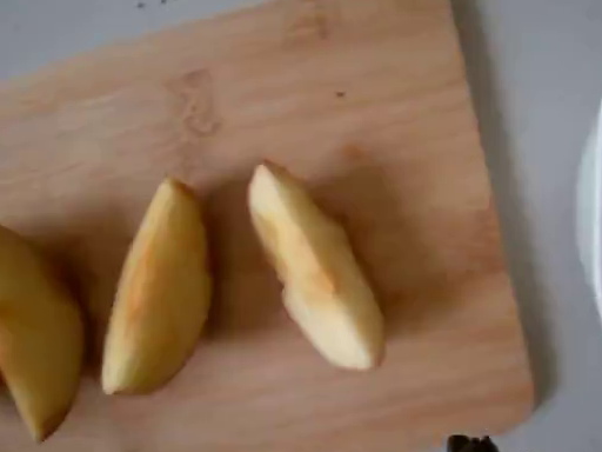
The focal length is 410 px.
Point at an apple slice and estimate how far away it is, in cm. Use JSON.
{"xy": [316, 267], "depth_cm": 14.8}
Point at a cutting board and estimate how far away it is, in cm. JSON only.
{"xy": [352, 119], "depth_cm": 17.4}
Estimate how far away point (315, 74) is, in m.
0.175
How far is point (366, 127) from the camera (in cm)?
17.4
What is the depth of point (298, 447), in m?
0.177
